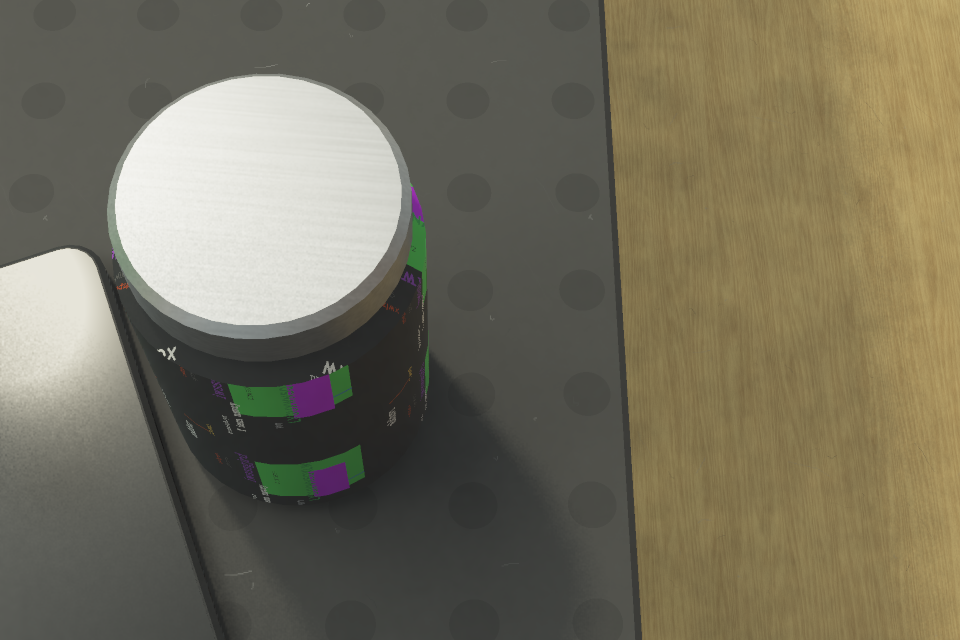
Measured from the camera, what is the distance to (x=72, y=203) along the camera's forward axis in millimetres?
413

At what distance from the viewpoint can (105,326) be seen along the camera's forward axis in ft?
1.275

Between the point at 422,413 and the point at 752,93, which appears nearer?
the point at 422,413

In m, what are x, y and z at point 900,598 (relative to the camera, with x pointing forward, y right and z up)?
(1.281, 0.362, -0.240)

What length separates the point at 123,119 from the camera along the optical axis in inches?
16.73

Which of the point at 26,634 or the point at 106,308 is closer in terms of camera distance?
the point at 26,634

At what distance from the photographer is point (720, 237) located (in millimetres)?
1425

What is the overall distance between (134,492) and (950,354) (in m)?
1.136

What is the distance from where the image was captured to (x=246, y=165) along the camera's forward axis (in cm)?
29.9

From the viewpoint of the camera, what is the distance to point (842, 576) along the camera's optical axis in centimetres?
128.8

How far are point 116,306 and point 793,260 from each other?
109.8cm

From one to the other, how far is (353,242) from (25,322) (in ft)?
0.444

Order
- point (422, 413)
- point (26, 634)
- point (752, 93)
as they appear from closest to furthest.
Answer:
1. point (26, 634)
2. point (422, 413)
3. point (752, 93)

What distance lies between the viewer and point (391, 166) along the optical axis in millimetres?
300

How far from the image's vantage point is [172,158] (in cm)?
30.0

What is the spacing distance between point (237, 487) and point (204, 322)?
9.3cm

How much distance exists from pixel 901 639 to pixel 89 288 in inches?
40.42

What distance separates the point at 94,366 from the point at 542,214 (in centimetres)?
12.8

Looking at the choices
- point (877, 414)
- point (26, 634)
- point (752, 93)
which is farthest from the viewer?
point (752, 93)

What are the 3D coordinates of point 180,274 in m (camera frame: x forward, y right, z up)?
(0.289, -0.058, 0.009)

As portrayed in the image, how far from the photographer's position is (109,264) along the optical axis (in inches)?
15.96

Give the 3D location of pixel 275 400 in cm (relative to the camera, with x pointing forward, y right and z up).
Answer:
(30.8, -4.2, -1.7)
